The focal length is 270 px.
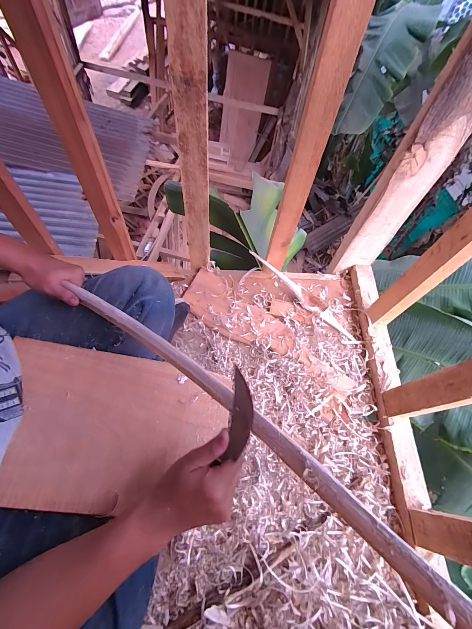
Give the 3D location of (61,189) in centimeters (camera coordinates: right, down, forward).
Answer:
(-135.2, -97.3, 206.7)

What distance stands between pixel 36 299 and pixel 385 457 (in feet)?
2.329

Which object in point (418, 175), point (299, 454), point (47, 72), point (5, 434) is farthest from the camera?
point (418, 175)

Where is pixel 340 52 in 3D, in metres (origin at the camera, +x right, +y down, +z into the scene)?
(0.138, -0.348, 0.353)

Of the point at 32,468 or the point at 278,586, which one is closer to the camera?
the point at 32,468

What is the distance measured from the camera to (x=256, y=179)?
0.978m

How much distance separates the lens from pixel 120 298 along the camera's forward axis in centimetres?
43.1

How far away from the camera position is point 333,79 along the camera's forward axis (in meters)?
0.376

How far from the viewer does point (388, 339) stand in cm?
61.9

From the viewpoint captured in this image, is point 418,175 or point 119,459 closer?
point 119,459

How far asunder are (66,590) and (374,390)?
1.885ft

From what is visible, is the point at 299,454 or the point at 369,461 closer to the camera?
the point at 299,454

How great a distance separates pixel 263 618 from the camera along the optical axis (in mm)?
410

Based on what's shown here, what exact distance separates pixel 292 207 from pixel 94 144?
1.298 feet

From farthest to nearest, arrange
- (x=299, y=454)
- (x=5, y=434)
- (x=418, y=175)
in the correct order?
(x=418, y=175)
(x=5, y=434)
(x=299, y=454)

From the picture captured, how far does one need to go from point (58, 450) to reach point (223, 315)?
407 millimetres

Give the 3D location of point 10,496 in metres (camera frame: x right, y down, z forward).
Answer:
(-0.273, 0.221, 0.323)

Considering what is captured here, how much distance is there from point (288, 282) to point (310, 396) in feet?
0.934

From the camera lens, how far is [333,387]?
56.7 cm

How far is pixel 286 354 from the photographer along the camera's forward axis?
0.613 meters

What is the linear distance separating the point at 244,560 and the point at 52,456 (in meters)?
0.356

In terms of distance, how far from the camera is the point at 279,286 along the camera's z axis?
2.400ft

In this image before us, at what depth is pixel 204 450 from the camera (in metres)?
0.286
